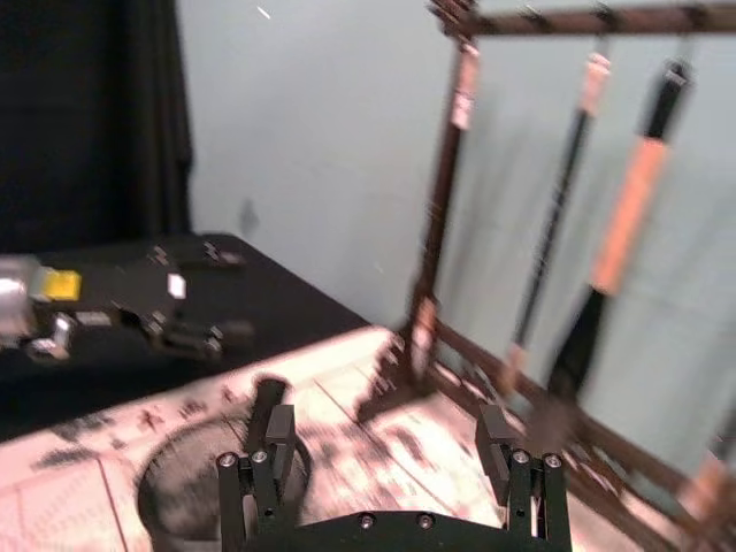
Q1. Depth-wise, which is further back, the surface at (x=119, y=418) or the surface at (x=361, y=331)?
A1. The farther one is the surface at (x=361, y=331).

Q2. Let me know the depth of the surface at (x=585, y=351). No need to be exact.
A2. It's 288 mm away.

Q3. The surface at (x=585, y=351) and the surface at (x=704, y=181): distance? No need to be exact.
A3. My estimate is 157 mm.

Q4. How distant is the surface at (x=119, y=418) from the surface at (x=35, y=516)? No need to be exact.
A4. Straight line: 106 mm.

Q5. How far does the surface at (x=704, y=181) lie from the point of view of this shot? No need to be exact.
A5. Somewhere near 320 mm.

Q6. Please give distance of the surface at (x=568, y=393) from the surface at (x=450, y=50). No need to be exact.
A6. It comes to 369 mm.

